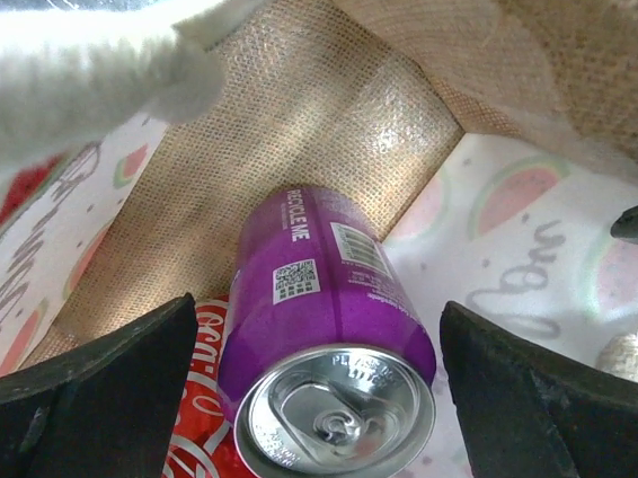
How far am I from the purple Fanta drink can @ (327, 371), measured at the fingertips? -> 4.1 cm.
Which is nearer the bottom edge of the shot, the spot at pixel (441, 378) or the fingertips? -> The spot at pixel (441, 378).
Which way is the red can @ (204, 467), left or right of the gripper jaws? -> Left.
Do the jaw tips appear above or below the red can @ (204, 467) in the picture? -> Above.
